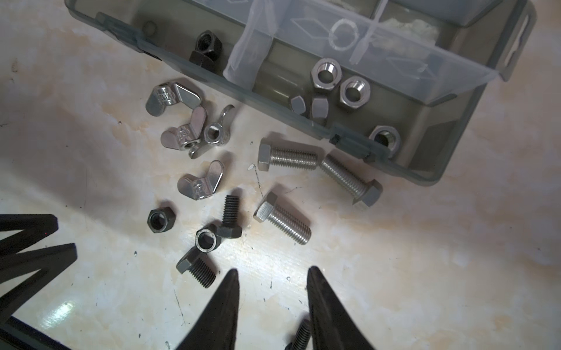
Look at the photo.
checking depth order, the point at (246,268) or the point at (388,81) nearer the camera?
the point at (388,81)
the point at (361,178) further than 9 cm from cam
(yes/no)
yes
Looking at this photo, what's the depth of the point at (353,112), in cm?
around 17.1 cm
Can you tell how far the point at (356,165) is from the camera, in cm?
around 17.4 cm
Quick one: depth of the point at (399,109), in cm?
around 17.0 cm
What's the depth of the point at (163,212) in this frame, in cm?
around 18.5 cm
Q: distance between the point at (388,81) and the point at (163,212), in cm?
around 22.4 cm
